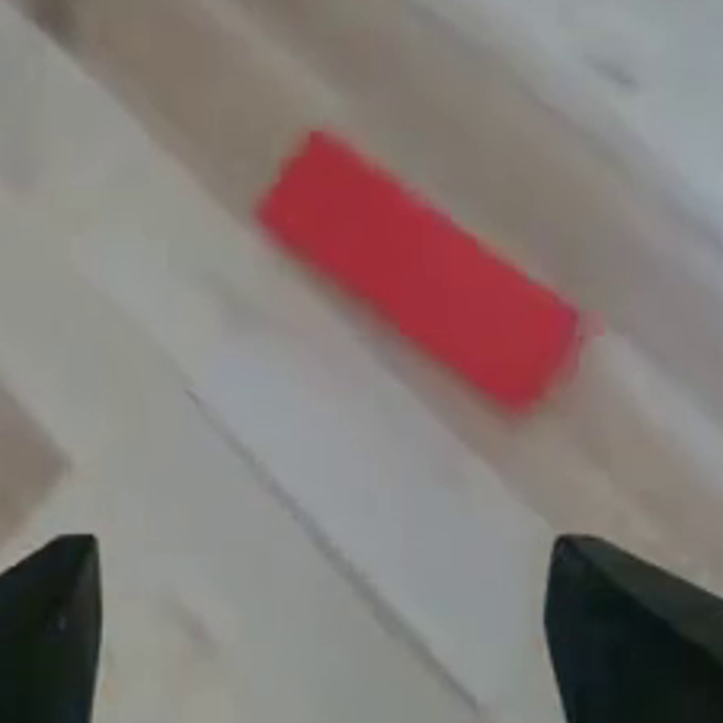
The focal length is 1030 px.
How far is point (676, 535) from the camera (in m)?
0.243
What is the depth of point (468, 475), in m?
0.265
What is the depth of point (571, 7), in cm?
27.1
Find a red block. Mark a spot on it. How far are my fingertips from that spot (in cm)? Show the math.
Where the fingertips would meet: at (333, 584), depth: about 10.9 cm
Red block: at (494, 324), depth: about 25.6 cm
Ahead = object depth - fingertip depth = 25.6 - 10.9 = 14.7 cm
Right of the fingertips: about 5.4 cm
Down from the fingertips: about -3.9 cm
Distance = sqrt(ahead^2 + right^2 + down^2) = sqrt(14.7^2 + 5.4^2 + (-3.9)^2) = 16.1 cm
